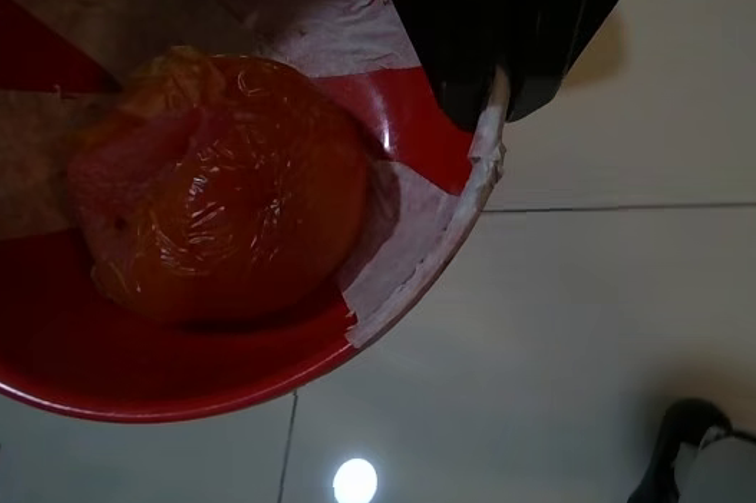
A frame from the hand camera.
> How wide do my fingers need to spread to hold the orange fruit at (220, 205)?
0.070 meters.
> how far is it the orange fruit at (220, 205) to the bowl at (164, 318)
0.030 meters.
